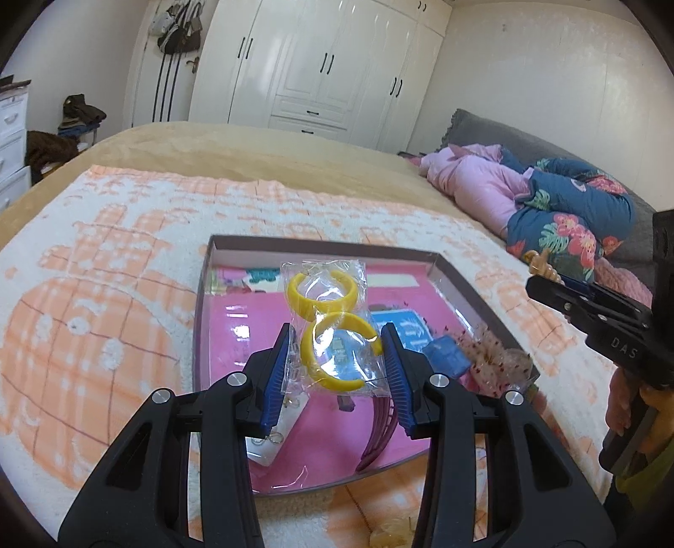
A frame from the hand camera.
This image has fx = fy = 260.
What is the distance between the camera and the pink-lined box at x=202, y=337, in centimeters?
Somewhere near 16.1cm.
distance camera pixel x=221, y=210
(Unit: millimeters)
346mm.
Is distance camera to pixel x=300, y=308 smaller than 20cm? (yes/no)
Yes
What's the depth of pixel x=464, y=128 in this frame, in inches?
68.0in or so.
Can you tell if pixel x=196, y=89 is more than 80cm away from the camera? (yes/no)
Yes
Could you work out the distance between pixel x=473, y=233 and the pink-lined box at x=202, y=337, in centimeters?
Estimated: 70.1cm.
